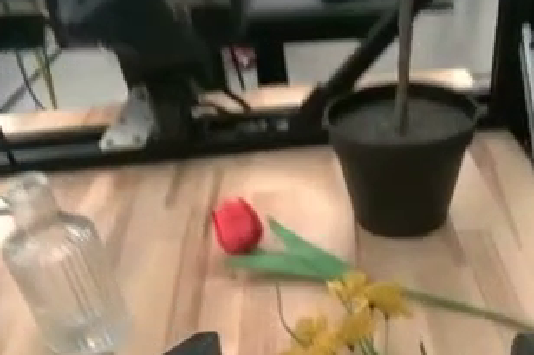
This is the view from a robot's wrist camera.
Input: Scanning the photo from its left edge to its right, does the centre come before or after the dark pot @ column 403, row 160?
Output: before
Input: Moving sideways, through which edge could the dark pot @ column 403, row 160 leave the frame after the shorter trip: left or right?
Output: right
